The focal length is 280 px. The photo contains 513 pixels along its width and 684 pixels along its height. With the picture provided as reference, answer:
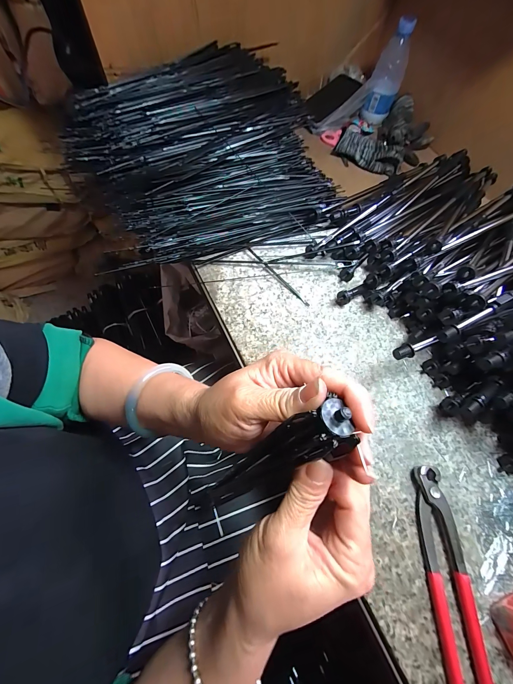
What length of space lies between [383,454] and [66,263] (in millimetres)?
1467

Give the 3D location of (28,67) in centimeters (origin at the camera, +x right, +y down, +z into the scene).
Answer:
(-51.8, -62.3, 63.8)

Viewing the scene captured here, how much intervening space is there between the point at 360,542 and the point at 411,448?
0.684ft

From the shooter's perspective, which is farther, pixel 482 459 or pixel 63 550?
pixel 482 459

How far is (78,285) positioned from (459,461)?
1542 mm

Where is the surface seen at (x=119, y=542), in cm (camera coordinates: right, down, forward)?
(-12.7, 18.6, 26.0)

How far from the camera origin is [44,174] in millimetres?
922

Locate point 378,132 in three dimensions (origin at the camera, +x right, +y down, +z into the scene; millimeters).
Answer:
(267, -458, 614)

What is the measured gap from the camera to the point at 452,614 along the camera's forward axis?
0.856 ft

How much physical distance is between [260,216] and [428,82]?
19.04 inches

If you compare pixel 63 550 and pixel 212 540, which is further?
pixel 212 540

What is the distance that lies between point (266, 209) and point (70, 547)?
46.3cm

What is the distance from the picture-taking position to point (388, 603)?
0.862 ft

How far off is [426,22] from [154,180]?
2.052 feet

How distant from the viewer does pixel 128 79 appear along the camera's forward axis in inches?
17.04

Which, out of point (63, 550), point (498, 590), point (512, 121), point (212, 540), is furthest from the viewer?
point (512, 121)

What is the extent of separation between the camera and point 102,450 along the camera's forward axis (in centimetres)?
30.1

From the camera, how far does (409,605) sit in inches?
10.35

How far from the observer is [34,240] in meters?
1.152

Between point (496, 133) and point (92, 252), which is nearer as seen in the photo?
point (496, 133)

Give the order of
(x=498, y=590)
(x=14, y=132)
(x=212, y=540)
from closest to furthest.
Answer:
(x=498, y=590) → (x=212, y=540) → (x=14, y=132)

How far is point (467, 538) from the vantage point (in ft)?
0.946

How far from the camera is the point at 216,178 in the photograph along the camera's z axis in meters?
0.438
